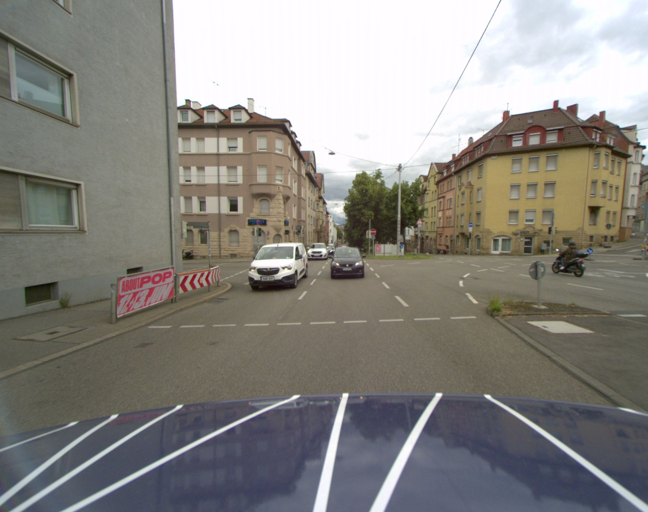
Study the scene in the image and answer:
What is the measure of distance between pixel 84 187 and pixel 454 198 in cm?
4724

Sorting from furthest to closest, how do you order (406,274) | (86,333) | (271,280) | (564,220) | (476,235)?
1. (476,235)
2. (564,220)
3. (406,274)
4. (271,280)
5. (86,333)

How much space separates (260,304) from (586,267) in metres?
13.7

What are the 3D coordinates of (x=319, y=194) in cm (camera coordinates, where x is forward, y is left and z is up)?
(6354, 65, 1414)

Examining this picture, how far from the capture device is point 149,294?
7292 millimetres

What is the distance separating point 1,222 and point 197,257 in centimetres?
2610

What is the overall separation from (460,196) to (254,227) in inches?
1203

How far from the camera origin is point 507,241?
111 feet

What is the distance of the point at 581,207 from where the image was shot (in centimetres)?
2920

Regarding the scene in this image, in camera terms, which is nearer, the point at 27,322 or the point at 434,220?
the point at 27,322

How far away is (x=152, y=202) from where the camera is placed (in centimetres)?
1036

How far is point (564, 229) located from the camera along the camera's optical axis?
99.1 ft

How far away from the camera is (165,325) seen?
6862mm

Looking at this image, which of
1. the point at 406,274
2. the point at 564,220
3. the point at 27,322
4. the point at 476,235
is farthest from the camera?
the point at 476,235

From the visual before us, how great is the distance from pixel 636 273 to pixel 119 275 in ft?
72.6

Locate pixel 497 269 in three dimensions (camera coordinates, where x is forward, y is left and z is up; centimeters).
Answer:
(1434, -954, -72)

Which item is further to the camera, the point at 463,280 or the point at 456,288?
the point at 463,280

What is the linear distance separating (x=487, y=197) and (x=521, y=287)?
30359 millimetres

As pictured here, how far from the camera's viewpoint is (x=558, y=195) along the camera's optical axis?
99.0 ft

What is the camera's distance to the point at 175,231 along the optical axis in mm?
11765

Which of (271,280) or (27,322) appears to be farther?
(271,280)

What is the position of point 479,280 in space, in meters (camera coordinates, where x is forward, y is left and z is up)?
(10.38, -6.15, -0.96)

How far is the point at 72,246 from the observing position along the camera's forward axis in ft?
24.8
